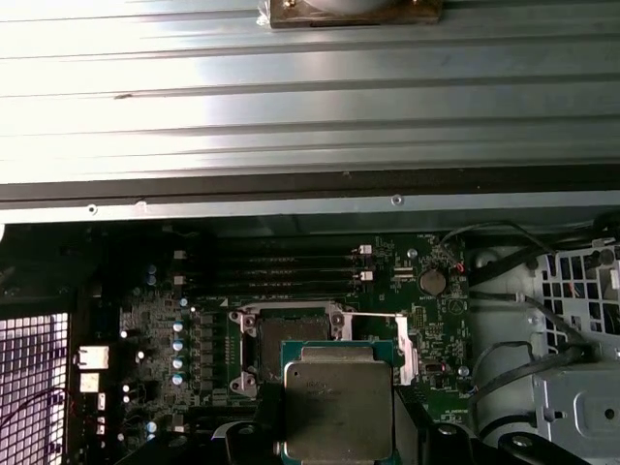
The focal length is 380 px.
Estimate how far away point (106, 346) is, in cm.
28.6
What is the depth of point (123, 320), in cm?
31.5
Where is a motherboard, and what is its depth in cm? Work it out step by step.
Position in the image: (207, 320)
Edges: (124, 346), (468, 317)
Apparent size = sqrt((468 - 124)**2 + (346 - 317)**2) = 345 px
Real size ~ 28.1 cm
Depth = focal length * real size / apparent size = 380 * 28.1 / 345 = 31.0 cm
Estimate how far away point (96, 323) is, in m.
0.305
